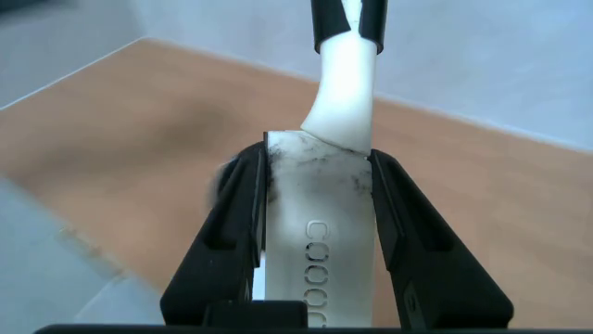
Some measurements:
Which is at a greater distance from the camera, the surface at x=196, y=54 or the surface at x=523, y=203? The surface at x=196, y=54.
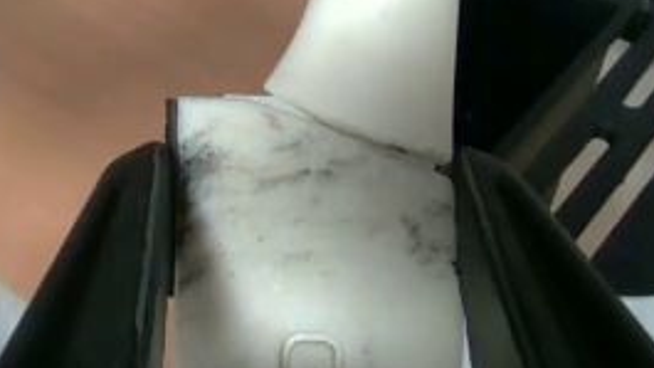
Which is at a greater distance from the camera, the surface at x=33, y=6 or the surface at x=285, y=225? The surface at x=33, y=6.
